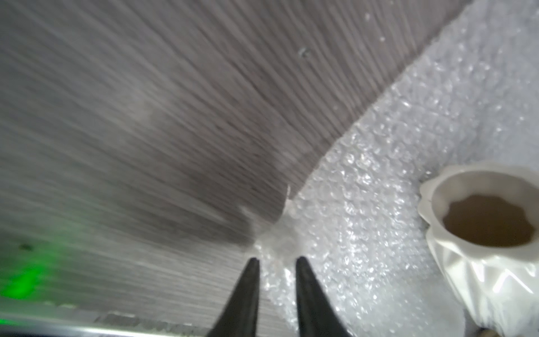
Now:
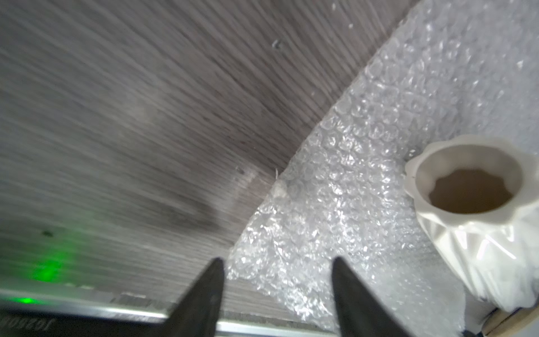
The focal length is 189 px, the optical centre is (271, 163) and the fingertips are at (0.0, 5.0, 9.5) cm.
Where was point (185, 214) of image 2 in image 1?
[186, 229]
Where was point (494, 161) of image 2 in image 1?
[516, 190]
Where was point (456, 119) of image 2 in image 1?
[474, 142]
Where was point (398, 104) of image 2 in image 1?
[421, 124]
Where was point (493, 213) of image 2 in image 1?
[519, 249]
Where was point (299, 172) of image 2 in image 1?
[315, 191]
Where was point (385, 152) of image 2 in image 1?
[402, 172]
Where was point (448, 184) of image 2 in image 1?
[462, 208]
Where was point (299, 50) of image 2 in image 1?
[326, 61]
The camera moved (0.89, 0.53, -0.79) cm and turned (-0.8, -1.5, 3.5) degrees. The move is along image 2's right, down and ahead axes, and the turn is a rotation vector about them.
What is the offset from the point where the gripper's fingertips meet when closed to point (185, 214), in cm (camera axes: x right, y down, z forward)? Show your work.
Same point in image 1: (186, 229)
Lens distortion: small
Without the rotation = (186, 229) rotated by (0.8, 1.5, -3.5) degrees = (196, 230)
Disparity in y = 230 - 214 = 16 px
Pixels from centre = 230 - 163 = 67 px
Depth = (focal length * move down - pixels from centre * move ahead) / disparity = (189 * 0.53 - 67 * (-0.79)) / 16 = (100.17 - (-52.93)) / 16 = 153.1 / 16 = 9.6 cm
Right of the camera ~ -4.4 cm
Down from the camera ~ 2.4 cm
From the fingertips = (right, down, depth) - fingertips = (-4.4, 2.4, 9.6) - (0.0, 5.0, 9.5) = (-4.4, -2.6, 0.1) cm
Between the fingers? no
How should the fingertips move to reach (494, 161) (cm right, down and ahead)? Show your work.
Same point in image 1: (516, 190)
Lens distortion: small
Without the rotation = (516, 190) rotated by (0.8, 1.5, -3.5) degrees = (531, 173)
Disparity in x = 531 - 494 = 37 px
Pixels from centre = 531 - 271 = 260 px
Depth = (focal length * move right - pixels from centre * move ahead) / disparity = (189 * 0.89 - 260 * (-0.79)) / 37 = (168.21 - (-205.4)) / 37 = 373.61 / 37 = 10.1 cm
Right of the camera = (x - centre x) * depth / focal length = (494 - 271) * 10.1 / 189 = 11.9 cm
Down from the camera = (y - centre y) * depth / focal length = (161 - 163) * 10.1 / 189 = -0.1 cm
From the fingertips = (right, down, depth) - fingertips = (11.9, -0.1, 10.1) - (0.0, 5.0, 9.5) = (11.9, -5.1, 0.6) cm
Between the fingers? no
